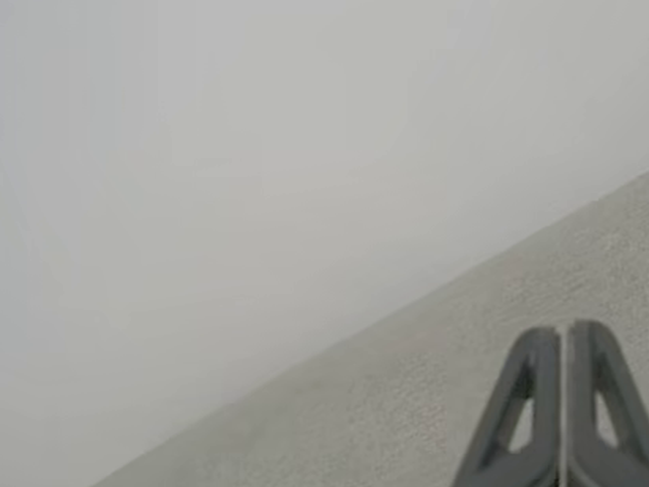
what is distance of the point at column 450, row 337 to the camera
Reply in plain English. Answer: The camera is separated from the point at column 450, row 337 by 432 millimeters.
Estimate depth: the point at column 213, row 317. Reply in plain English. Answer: The point at column 213, row 317 has a depth from the camera of 673 millimeters.
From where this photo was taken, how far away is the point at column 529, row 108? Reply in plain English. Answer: In camera coordinates, the point at column 529, row 108 has a depth of 556 millimeters.
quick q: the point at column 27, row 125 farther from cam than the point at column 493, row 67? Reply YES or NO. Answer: YES
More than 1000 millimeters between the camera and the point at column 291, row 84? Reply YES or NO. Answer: NO
